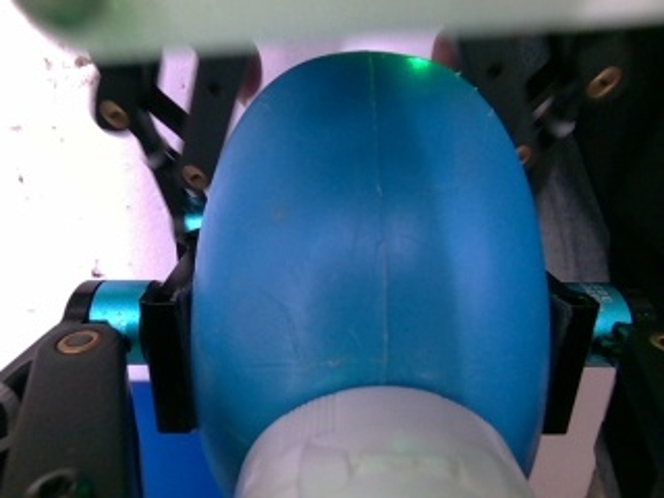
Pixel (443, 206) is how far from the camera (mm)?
69mm

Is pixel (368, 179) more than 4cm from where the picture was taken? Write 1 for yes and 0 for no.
1

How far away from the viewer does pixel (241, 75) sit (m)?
0.109m

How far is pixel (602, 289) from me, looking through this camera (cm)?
9.2cm

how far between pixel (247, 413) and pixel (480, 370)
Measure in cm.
3.4cm

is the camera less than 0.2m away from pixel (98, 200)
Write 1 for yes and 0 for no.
0

